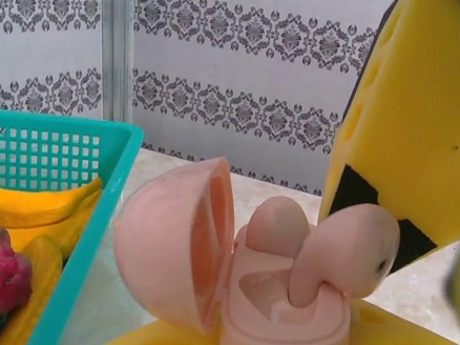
the pale pink earbud at (349, 252) width across:
0.7 inches
nearer of the pale pink earbud at (349, 252) and the fruit basket:
the pale pink earbud
camera range to the pink case:
2.2 inches
